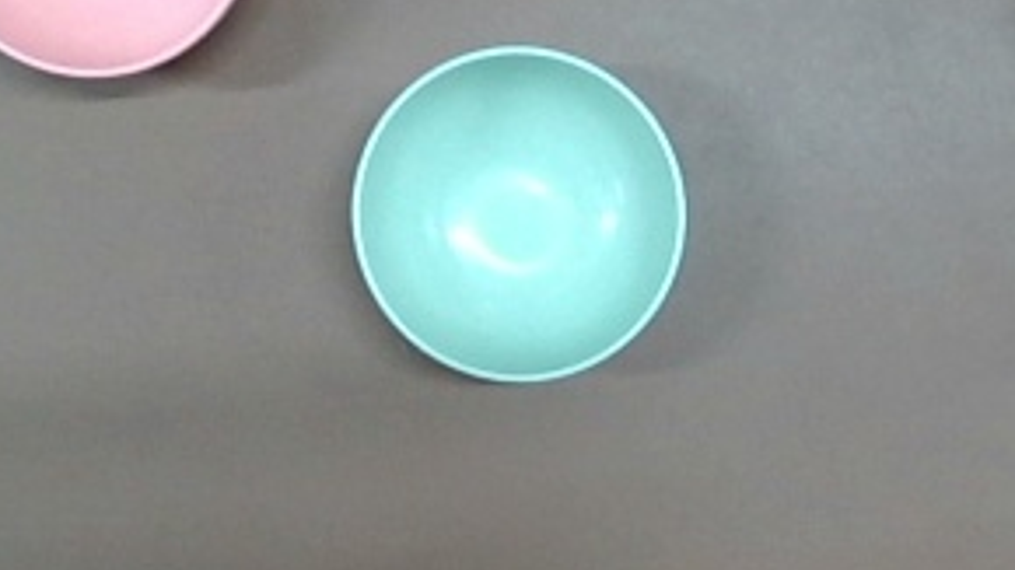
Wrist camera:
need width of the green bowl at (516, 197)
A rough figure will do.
approximately 14cm
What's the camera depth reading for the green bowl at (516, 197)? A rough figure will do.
approximately 59cm
